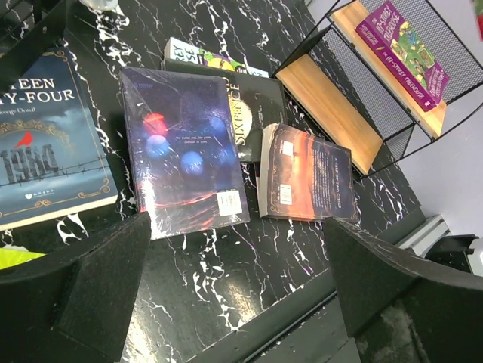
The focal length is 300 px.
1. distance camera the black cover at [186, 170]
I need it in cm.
Approximately 37.9 cm.
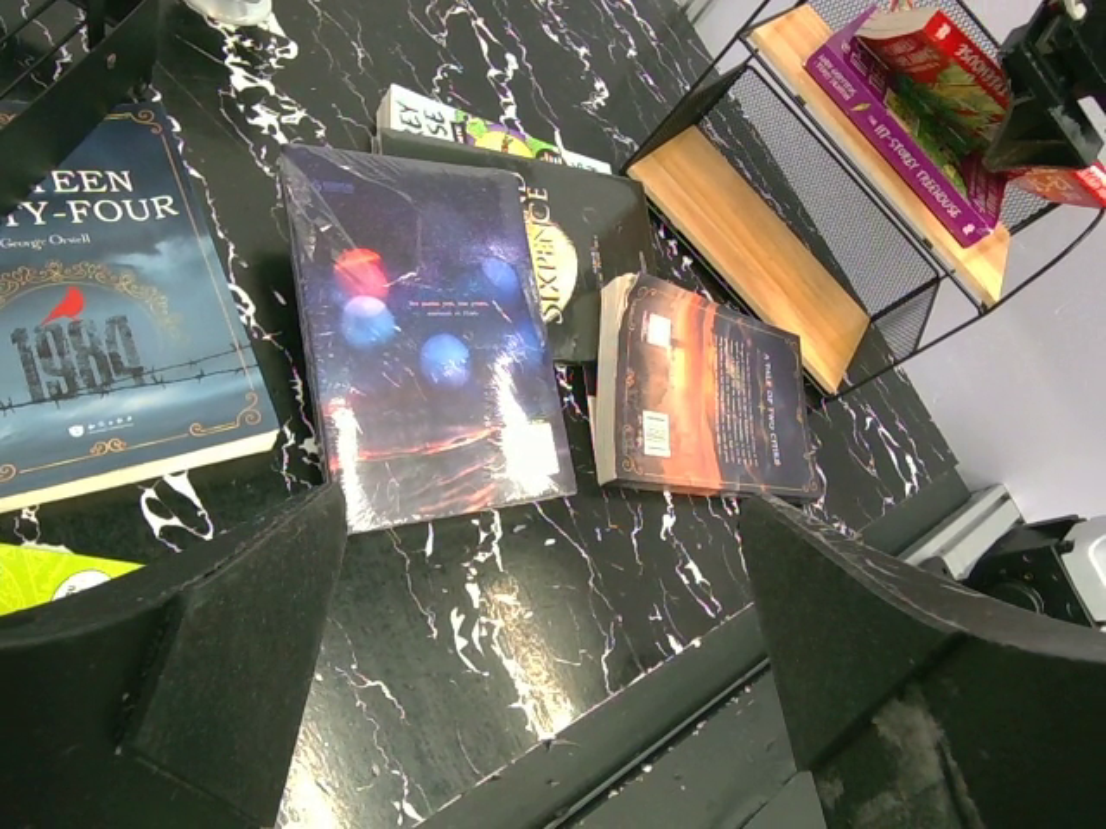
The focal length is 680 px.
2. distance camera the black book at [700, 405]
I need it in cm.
Approximately 50.1 cm.
